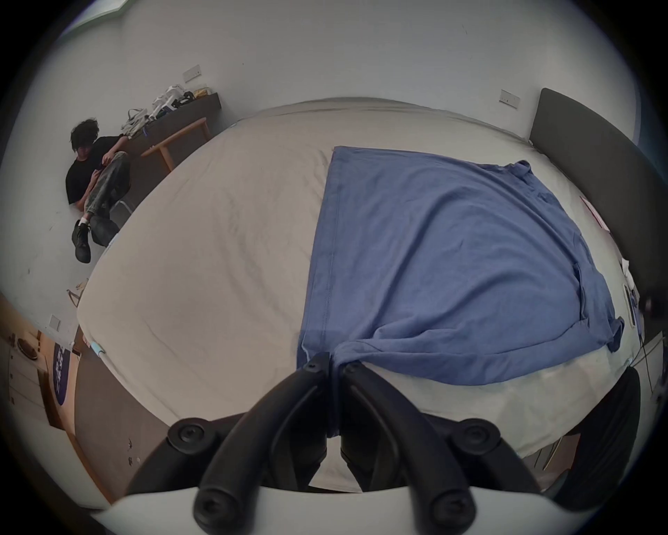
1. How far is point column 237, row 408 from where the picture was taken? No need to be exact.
~148 mm.
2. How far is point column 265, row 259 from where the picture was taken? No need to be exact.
~249 mm.
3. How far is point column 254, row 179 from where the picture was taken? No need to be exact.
~379 mm.
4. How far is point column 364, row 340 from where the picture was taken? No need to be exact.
~174 mm.
